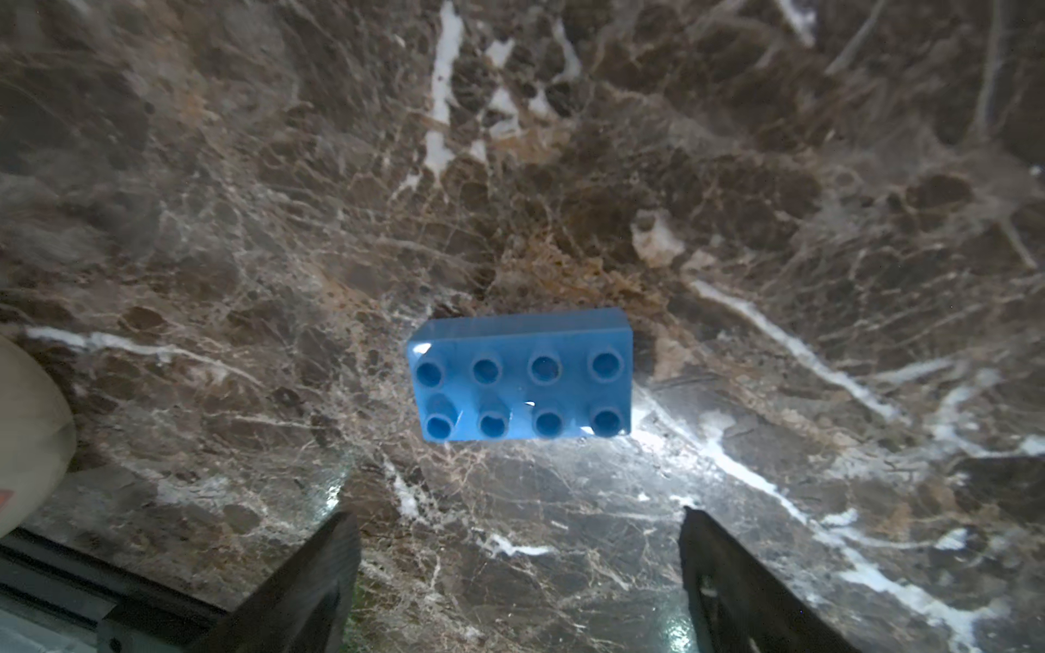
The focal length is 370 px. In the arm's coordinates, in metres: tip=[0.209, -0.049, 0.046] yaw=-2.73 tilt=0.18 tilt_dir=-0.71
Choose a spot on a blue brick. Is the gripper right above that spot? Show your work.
Blue brick: at (513, 377)
Where the gripper would land: (527, 439)
Gap right in the picture ≈ -0.003 m
Gap up in the picture ≈ 0.032 m
Picture right, in the arm's axes = (cos(yaw), sin(yaw)) = (cos(-2.73), sin(-2.73)) = (-0.916, -0.400)
Picture up, in the arm's axes = (-sin(yaw), cos(yaw)) = (0.400, -0.916)
Move = gap right × picture right + gap up × picture up = -0.003 × (-0.916, -0.400) + 0.032 × (0.400, -0.916) = (0.016, -0.028) m
Goal = tip + move = (0.209, -0.049) + (0.016, -0.028) = (0.225, -0.077) m
Distance to move = √(0.016² + (-0.028)²) = 0.032 m
Lined up (within 0.02 m)? 0.032 ≥ 0.02, so no
